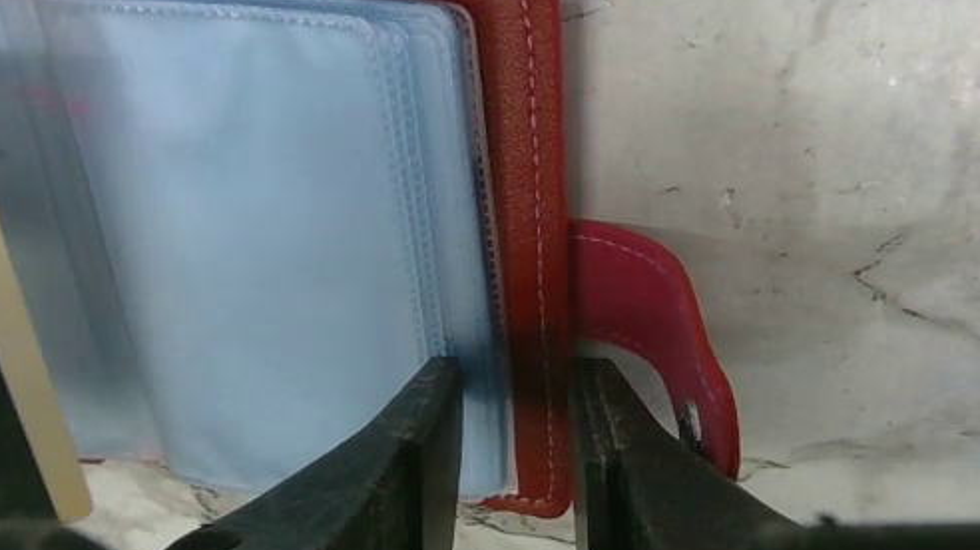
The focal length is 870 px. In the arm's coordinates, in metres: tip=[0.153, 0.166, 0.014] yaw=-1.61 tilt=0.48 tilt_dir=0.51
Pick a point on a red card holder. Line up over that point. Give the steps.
Red card holder: at (630, 305)
Where the gripper would land: (518, 373)
Error right in the picture ≈ 0.018 m
Error up in the picture ≈ 0.016 m
Picture right, in the arm's axes = (cos(yaw), sin(yaw)) = (cos(-1.61), sin(-1.61)) = (-0.039, -0.999)
Picture up, in the arm's axes = (-sin(yaw), cos(yaw)) = (0.999, -0.039)
Move = error right × picture right + error up × picture up = 0.018 × (-0.039, -0.999) + 0.016 × (0.999, -0.039) = (0.015, -0.019) m
Target = tip + move = (0.153, 0.166) + (0.015, -0.019) = (0.168, 0.147) m
Distance to move = √(0.015² + (-0.019)²) = 0.024 m
Lined up already (within 0.02 m)? 0.024 ≥ 0.02, so no
